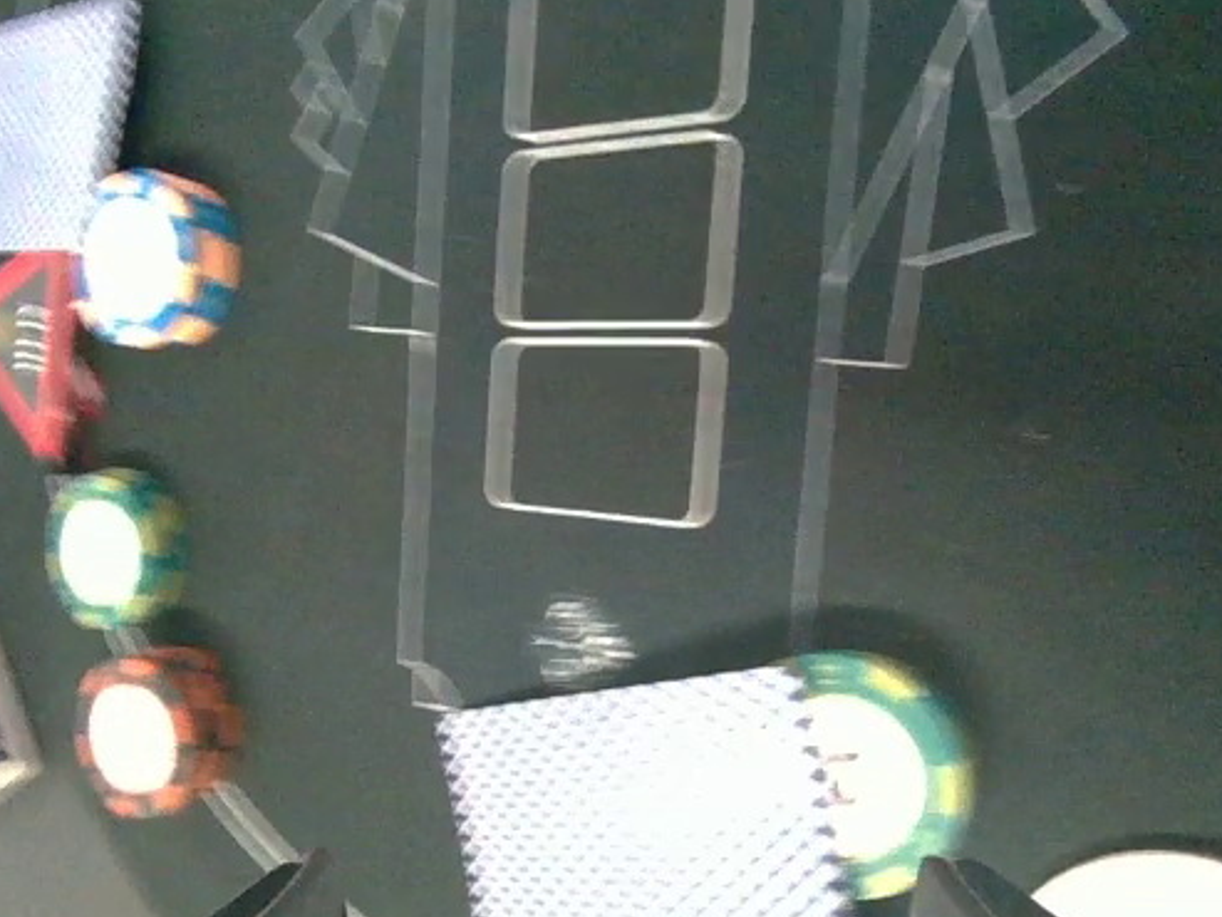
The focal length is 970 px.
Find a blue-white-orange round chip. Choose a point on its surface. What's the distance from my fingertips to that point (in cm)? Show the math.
Where the fingertips would meet: pixel (627, 910), depth ≈ 9.6 cm
Blue-white-orange round chip: pixel (159, 249), depth ≈ 22.1 cm
Forward = object depth - fingertip depth = 22.1 - 9.6 = 12.5 cm
Right of the fingertips ≈ -10.4 cm
Down from the fingertips ≈ -10.8 cm
Total distance = √(forward² + right² + down²) = √(12.5² + (-10.4)² + (-10.8)²) = 19.5 cm
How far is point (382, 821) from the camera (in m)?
0.217
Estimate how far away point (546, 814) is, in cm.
19.0
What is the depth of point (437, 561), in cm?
20.4
